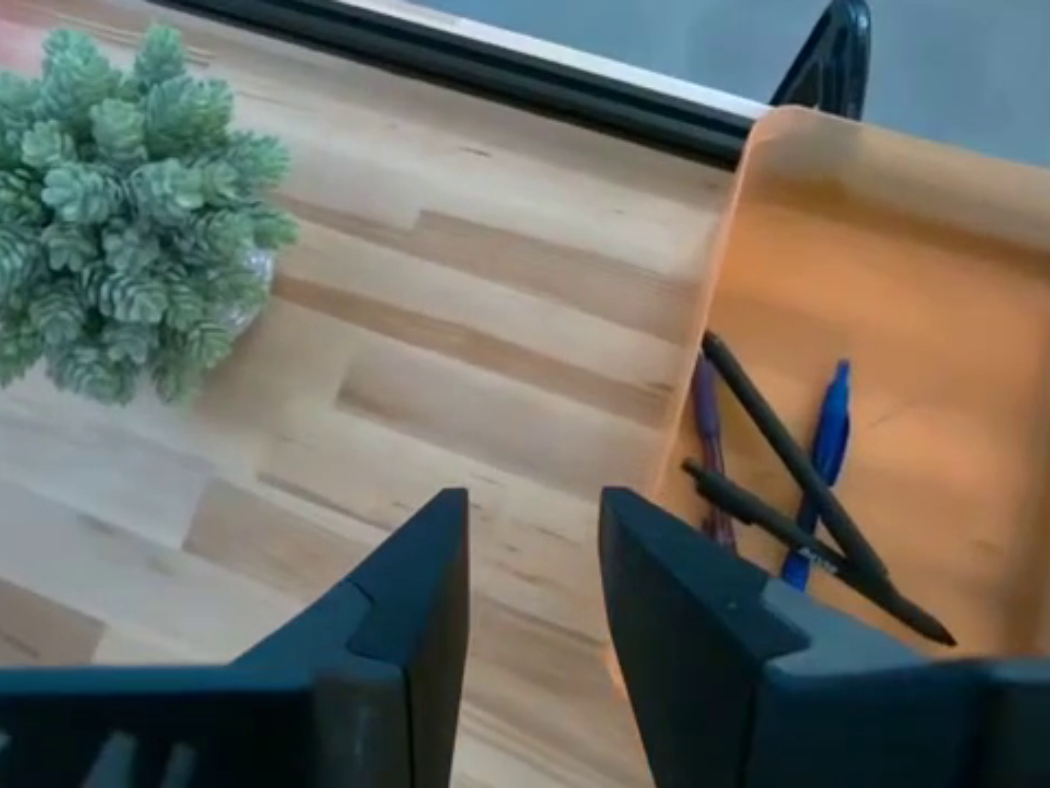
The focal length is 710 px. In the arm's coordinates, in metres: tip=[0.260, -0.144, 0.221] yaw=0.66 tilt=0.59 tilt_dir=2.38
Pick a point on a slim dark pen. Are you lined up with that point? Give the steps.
Slim dark pen: at (843, 528)
Where the gripper would land: (549, 542)
Gap right in the picture ≈ 0.129 m
Gap up in the picture ≈ 0.005 m
Picture right, in the arm's axes = (cos(yaw), sin(yaw)) = (cos(0.66), sin(0.66)) = (0.790, 0.613)
Picture up, in the arm's axes = (-sin(yaw), cos(yaw)) = (-0.613, 0.790)
Move = gap right * picture right + gap up * picture up = 0.129 * (0.790, 0.613) + 0.005 * (-0.613, 0.790) = (0.099, 0.083) m
Goal = tip + move = (0.260, -0.144) + (0.099, 0.083) = (0.359, -0.061) m
Distance to move = sqrt(0.099^2 + 0.083^2) = 0.129 m
Lined up (within 0.02 m)? 0.129 >= 0.02, so no
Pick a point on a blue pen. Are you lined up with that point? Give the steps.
Blue pen: at (834, 423)
Where the gripper would land: (549, 542)
Gap right in the picture ≈ 0.134 m
Gap up in the picture ≈ 0.054 m
Picture right, in the arm's axes = (cos(yaw), sin(yaw)) = (cos(0.66), sin(0.66)) = (0.790, 0.613)
Picture up, in the arm's axes = (-sin(yaw), cos(yaw)) = (-0.613, 0.790)
Move = gap right * picture right + gap up * picture up = 0.134 * (0.790, 0.613) + 0.054 * (-0.613, 0.790) = (0.073, 0.125) m
Goal = tip + move = (0.260, -0.144) + (0.073, 0.125) = (0.333, -0.019) m
Distance to move = sqrt(0.073^2 + 0.125^2) = 0.145 m
Lined up (within 0.02 m)? 0.145 >= 0.02, so no
